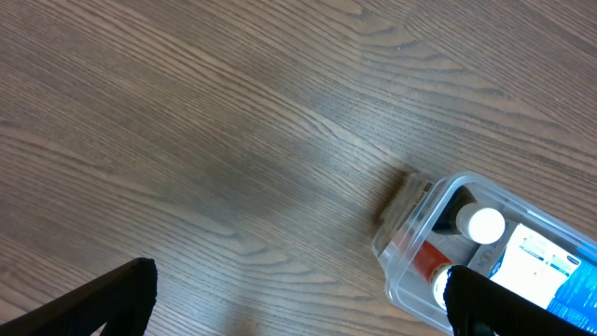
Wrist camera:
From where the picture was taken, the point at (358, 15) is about thirteen inches away.
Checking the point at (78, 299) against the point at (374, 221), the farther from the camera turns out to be the point at (374, 221).
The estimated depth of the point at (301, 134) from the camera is thirteen inches.
